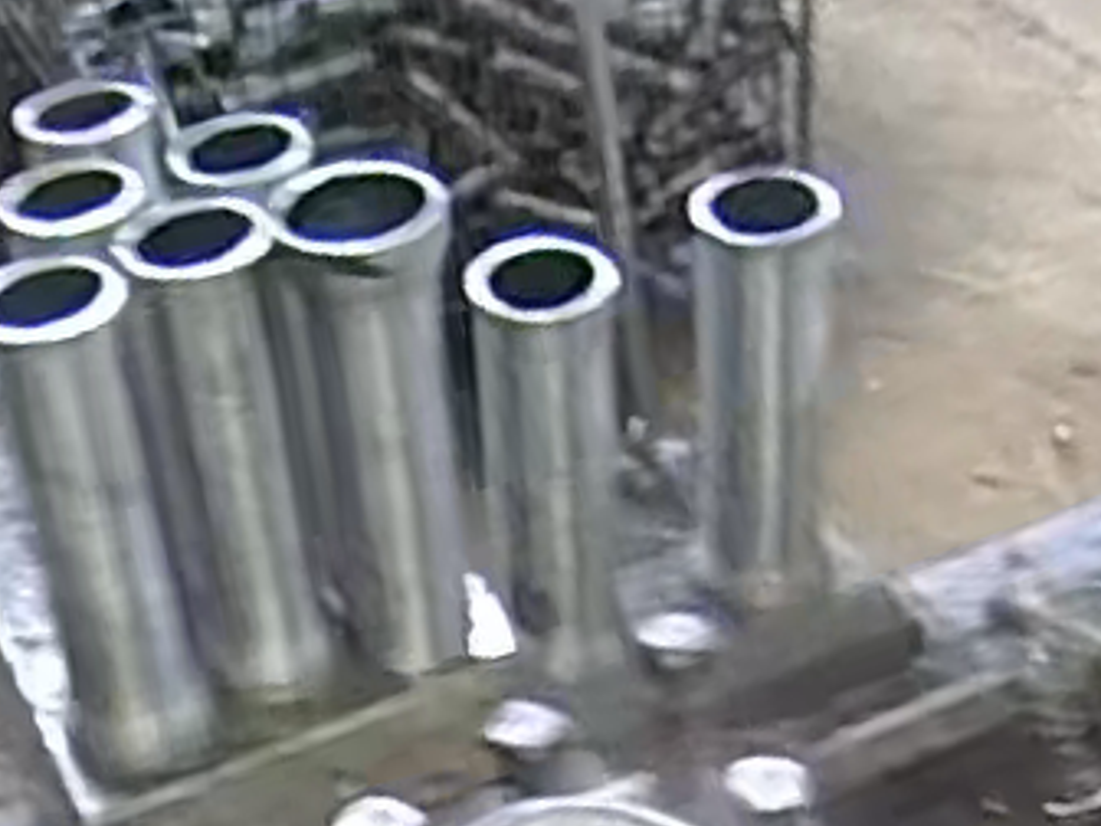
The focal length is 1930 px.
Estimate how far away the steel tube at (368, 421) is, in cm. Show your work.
Edges: (362, 159), (388, 674)
Actual span ≈ 18.9 cm
Span in pixels = √((388 - 362)² + (674 - 159)²) = 516 px
Distance = focal length · actual span / span in pixels = 1930 · 18.9 / 516 = 70.7 cm
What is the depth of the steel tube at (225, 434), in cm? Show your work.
Edges: (180, 198), (293, 710)
Actual span ≈ 19.2 cm
Span in pixels = √((293 - 180)² + (710 - 198)²) = 524 px
Distance = focal length · actual span / span in pixels = 1930 · 19.2 / 524 = 70.7 cm
